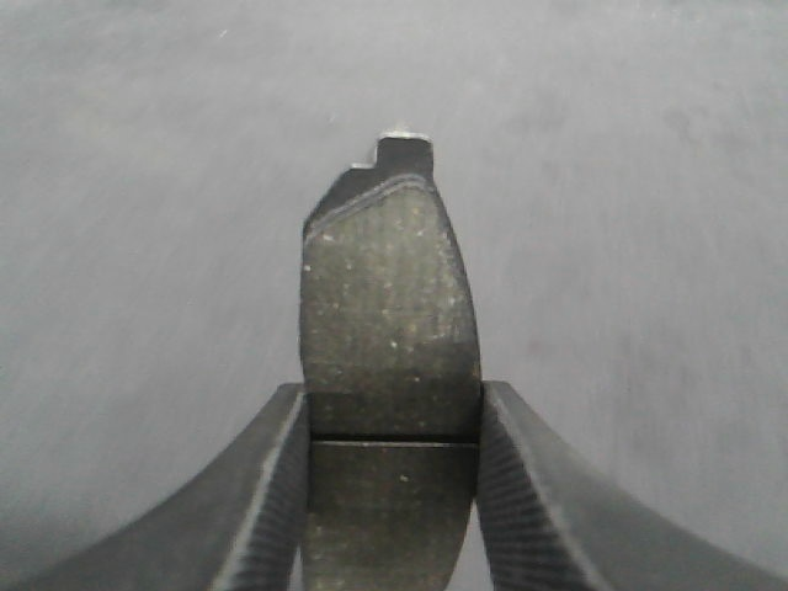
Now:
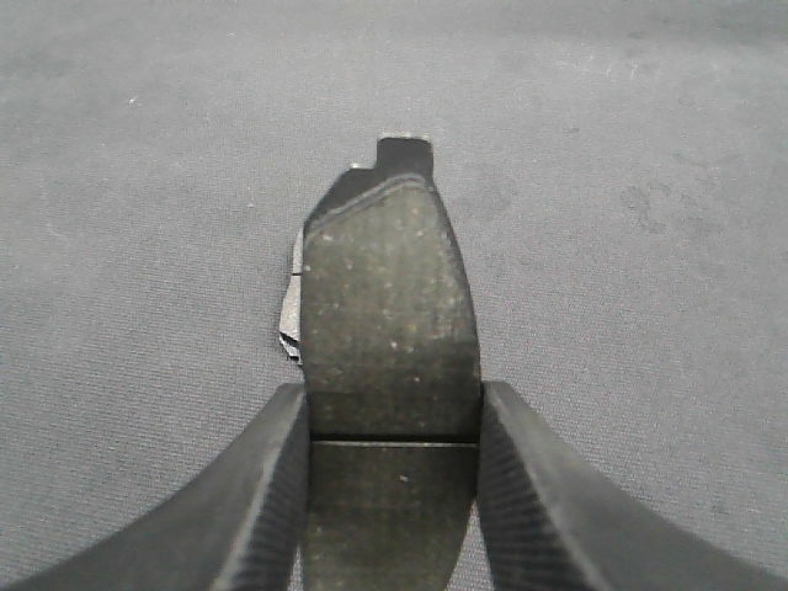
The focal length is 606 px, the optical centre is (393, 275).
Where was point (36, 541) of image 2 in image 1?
[168, 362]
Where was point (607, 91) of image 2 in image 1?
[653, 33]
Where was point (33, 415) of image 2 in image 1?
[158, 272]
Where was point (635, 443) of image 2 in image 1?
[676, 304]
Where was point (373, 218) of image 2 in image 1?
moved
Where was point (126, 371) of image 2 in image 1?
[234, 242]
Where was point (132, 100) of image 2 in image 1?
[221, 34]
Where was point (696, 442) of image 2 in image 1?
[728, 304]
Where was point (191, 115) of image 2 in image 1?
[275, 46]
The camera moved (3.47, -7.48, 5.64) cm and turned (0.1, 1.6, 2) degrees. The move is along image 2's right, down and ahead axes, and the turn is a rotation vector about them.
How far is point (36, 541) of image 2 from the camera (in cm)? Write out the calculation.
Match in image 1: (168, 362)
Lens distortion: small
Corrected for the turn = (168, 362) rotated by (-0.1, -1.6, -2) degrees = (152, 372)
Parallax in y = 372 - 541 = -169 px
Pixels from centre = 372 - 275 = 97 px
Depth = (focal length × move down - pixels from centre × move ahead) / parallax = (606 × (-7.48) - 97 × 5.64) / (-169) = (-4532.88 - 547.08) / (-169) = -5079.96 / (-169) = 30.1 cm
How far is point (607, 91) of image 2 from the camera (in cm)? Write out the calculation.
Match in image 1: (653, 33)
Lens distortion: small
Corrected for the turn = (653, 33) rotated by (-0.1, -1.6, -2) degrees = (625, 28)
Parallax in y = 28 - 91 = -63 px
Pixels from centre = 28 - 275 = -247 px
Depth = (focal length × move down - pixels from centre × move ahead) / parallax = (606 × (-7.48) - (-247) × 5.64) / (-63) = (-4532.88 - (-1393.08)) / (-63) = -3139.8 / (-63) = 49.8 cm
